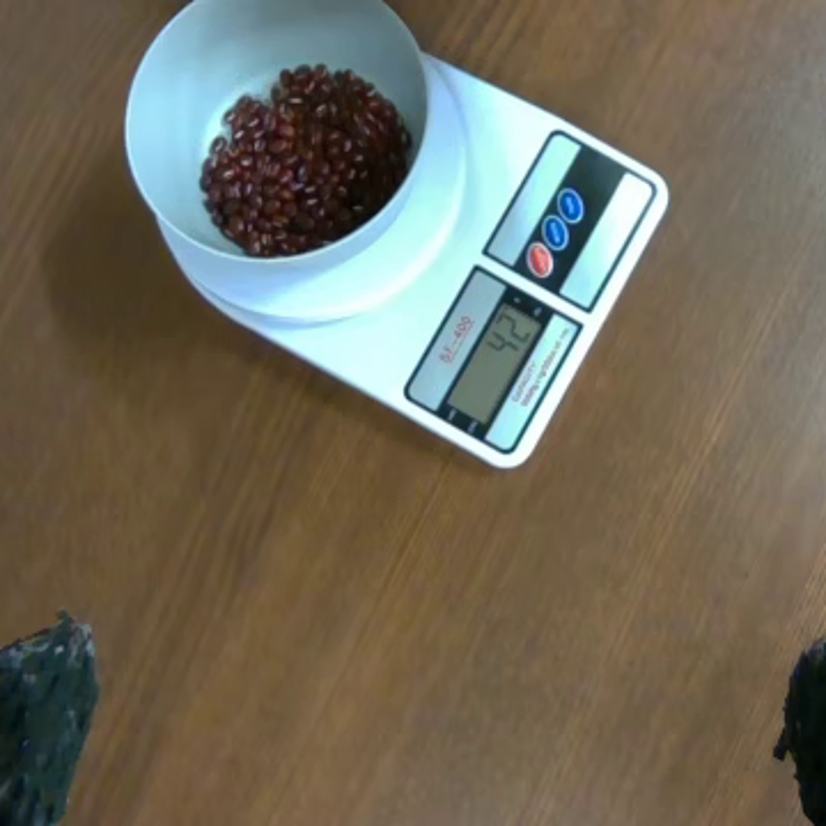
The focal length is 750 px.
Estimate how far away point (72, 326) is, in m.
0.372
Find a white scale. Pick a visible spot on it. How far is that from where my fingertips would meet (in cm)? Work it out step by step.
Where the fingertips would meet: at (445, 678), depth ≈ 9.5 cm
White scale: at (510, 248), depth ≈ 33.7 cm
Forward = object depth - fingertip depth = 33.7 - 9.5 = 24.2 cm
Right of the fingertips ≈ 2.7 cm
Down from the fingertips ≈ -10.9 cm
Straight-line distance = sqrt(forward^2 + right^2 + down^2) = sqrt(24.2^2 + 2.7^2 + (-10.9)^2) = 26.7 cm
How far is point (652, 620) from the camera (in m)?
0.330
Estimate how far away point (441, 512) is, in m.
0.344
